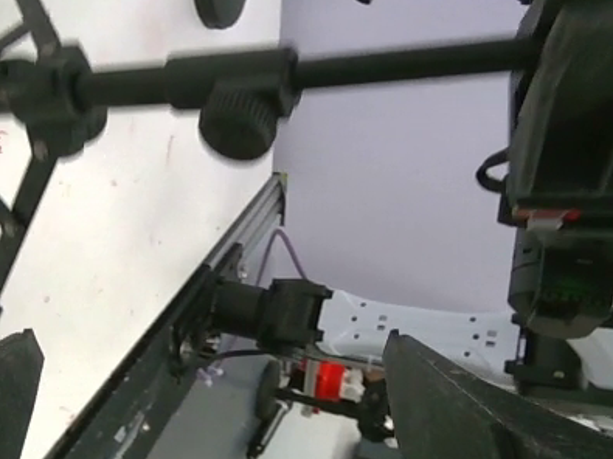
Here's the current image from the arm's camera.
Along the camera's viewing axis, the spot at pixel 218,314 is 69.4 cm out.
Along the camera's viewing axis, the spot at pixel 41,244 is 36.7 cm out.
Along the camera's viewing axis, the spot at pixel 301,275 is 103.1 cm out.
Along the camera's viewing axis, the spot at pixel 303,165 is 94.3 cm out.
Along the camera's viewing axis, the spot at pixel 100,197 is 43.1 cm out.
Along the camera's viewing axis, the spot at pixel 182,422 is 69.0 cm out.
